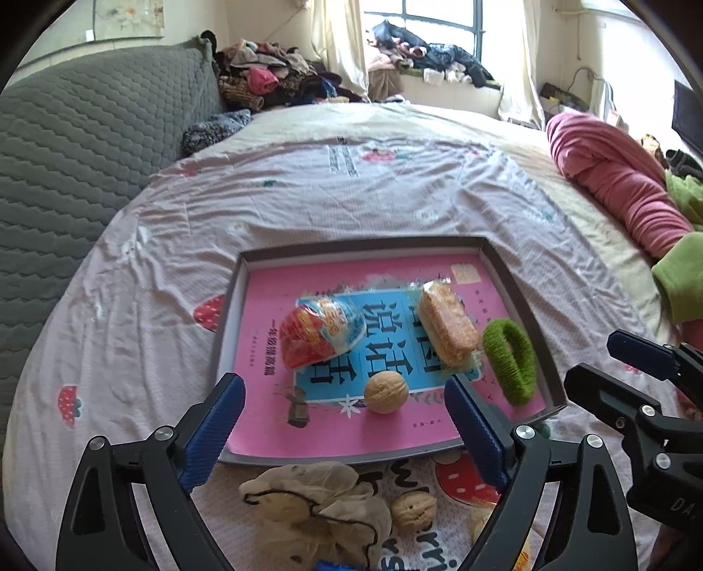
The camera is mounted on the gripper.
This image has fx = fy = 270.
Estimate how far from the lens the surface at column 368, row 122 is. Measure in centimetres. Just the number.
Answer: 82.0
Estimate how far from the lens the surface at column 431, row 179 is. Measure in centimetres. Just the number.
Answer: 44.1
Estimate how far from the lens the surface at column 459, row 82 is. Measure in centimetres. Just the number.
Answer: 176.8
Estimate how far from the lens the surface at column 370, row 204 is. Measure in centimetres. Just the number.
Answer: 38.6
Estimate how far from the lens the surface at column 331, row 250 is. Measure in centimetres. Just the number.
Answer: 31.0
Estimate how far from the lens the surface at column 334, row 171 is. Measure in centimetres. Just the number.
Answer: 47.8
